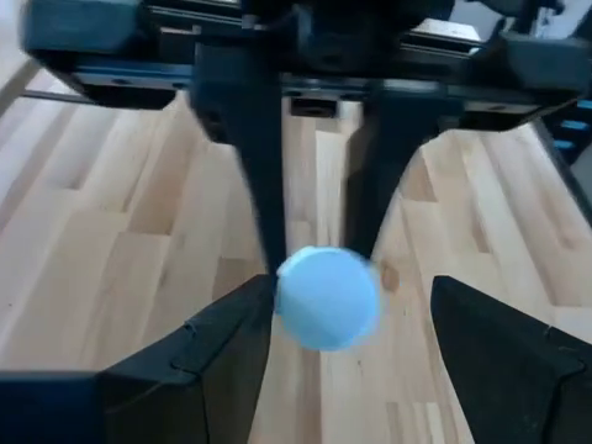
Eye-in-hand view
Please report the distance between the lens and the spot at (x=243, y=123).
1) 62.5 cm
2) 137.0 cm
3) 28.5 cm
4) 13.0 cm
4) 13.0 cm
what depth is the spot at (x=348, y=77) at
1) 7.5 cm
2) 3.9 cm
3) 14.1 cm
3) 14.1 cm
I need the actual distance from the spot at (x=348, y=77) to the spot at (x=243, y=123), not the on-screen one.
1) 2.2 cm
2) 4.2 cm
2) 4.2 cm
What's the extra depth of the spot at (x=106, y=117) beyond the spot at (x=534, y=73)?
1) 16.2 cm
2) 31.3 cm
2) 31.3 cm
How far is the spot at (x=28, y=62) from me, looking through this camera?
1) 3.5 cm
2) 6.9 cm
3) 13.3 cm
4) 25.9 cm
4) 25.9 cm
